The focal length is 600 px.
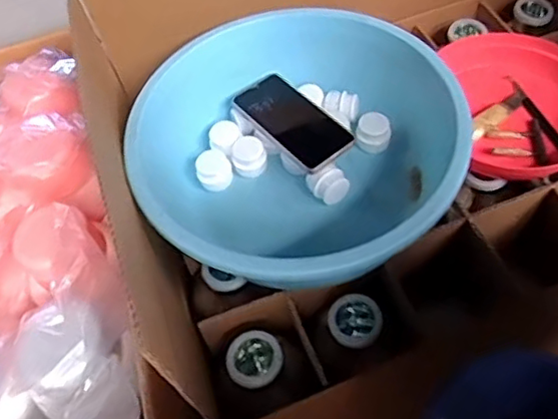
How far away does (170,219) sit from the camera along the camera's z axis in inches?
22.52

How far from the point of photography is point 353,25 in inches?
28.07

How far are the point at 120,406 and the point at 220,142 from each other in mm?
320

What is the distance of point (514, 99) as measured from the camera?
0.790 meters

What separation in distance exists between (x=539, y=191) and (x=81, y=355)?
0.539 meters

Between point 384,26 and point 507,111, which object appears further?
point 507,111

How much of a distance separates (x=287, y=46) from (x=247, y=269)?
1.096ft

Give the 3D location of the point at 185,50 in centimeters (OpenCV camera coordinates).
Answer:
(-10.9, -18.9, 69.6)

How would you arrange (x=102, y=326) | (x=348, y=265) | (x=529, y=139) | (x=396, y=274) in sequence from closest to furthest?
(x=348, y=265), (x=102, y=326), (x=396, y=274), (x=529, y=139)

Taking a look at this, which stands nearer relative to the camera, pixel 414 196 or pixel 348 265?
pixel 348 265

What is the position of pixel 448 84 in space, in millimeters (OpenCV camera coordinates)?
(195, -144, 667)

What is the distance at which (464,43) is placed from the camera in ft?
2.670

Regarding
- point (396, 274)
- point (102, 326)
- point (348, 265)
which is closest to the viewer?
point (348, 265)

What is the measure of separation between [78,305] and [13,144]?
0.796 feet

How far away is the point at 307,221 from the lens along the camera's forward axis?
71.0 centimetres

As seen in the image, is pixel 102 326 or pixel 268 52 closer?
pixel 102 326

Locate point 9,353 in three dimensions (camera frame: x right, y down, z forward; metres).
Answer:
(-0.257, 0.134, 0.601)

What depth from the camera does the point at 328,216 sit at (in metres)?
0.706

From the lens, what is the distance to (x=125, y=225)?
59.0 cm

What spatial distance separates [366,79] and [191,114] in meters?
0.226

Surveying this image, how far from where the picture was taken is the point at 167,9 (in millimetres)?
733

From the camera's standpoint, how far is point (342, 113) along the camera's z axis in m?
0.761

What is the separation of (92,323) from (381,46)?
44.8 centimetres
